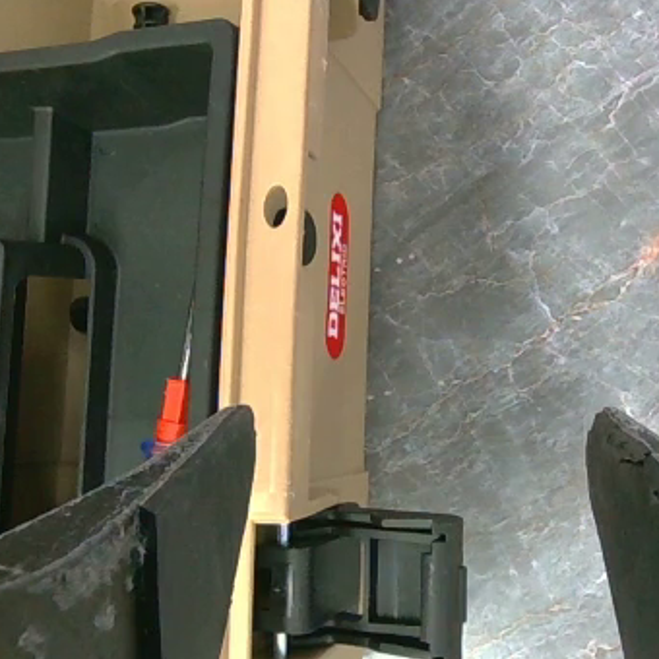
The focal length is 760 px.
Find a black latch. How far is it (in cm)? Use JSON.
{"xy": [375, 586], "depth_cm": 28.0}
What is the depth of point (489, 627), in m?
0.392
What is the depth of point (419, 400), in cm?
41.4
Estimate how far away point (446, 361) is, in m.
0.412
